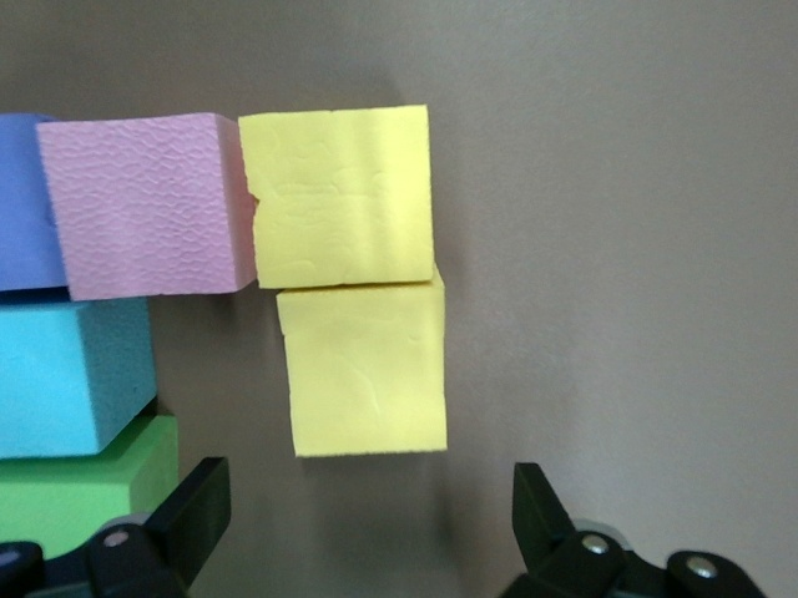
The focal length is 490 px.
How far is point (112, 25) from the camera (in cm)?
20.3
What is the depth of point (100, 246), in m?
0.163
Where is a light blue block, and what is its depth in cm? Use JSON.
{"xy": [76, 360], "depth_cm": 17.8}
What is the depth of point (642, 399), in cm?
24.0
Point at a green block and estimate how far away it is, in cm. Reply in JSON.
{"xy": [56, 501], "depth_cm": 19.2}
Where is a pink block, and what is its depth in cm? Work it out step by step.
Location: (153, 204)
Opposite edges: (143, 118), (153, 295)
Size in pixels = sqrt((153 - 143)**2 + (295 - 118)**2) = 177 px
Actual size ~ 5.8 cm
Distance from the camera = focal length * actual size / size in pixels = 490 * 5.8 / 177 = 16.1 cm
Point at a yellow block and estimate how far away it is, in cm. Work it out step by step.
Location: (339, 180)
Opposite edges: (333, 111), (342, 283)
Size in pixels = sqrt((342 - 333)**2 + (283 - 111)**2) = 172 px
Actual size ~ 5.7 cm
Distance from the camera = focal length * actual size / size in pixels = 490 * 5.7 / 172 = 16.2 cm
